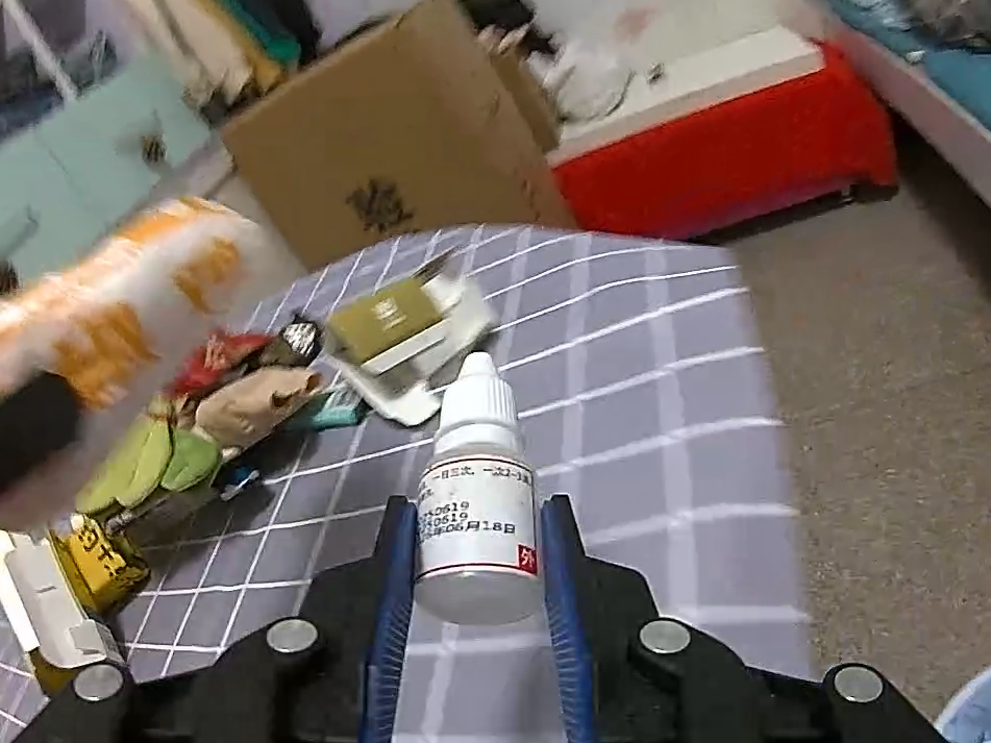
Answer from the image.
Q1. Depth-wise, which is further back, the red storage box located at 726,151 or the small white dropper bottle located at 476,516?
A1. The red storage box

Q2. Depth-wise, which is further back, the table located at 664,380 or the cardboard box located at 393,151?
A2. The cardboard box

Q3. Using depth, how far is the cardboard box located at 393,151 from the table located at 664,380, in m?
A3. 0.935 m

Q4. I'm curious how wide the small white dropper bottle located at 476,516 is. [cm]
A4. 2.3 cm

